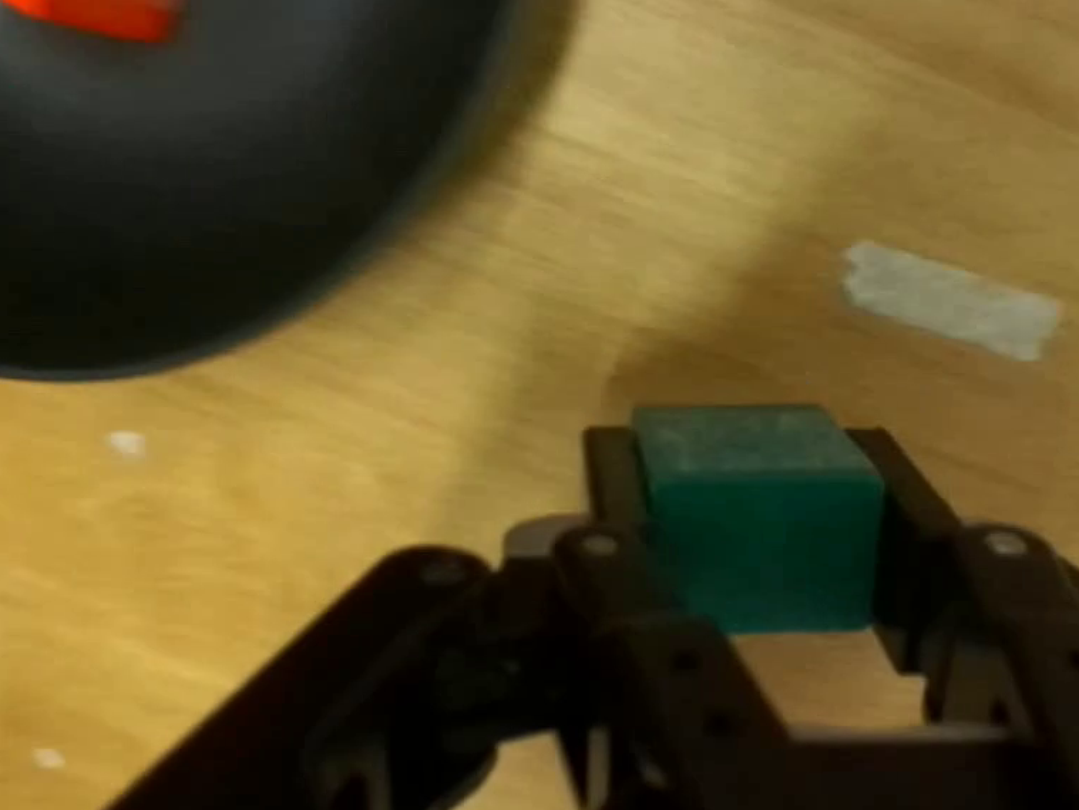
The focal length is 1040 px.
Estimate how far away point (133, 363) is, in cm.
16.6
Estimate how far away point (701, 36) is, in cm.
19.5
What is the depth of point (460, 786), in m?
0.119
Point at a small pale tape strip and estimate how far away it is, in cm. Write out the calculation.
Pixel: (953, 302)
Edge pixels: (842, 269), (1052, 334)
Apparent size = √((1052 − 842)² + (334 − 269)²) = 220 px
True size ≈ 4.2 cm
Depth = focal length × true size / apparent size = 1040 × 4.2 / 220 = 19.9 cm
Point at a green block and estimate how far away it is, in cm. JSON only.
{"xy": [769, 547], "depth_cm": 14.7}
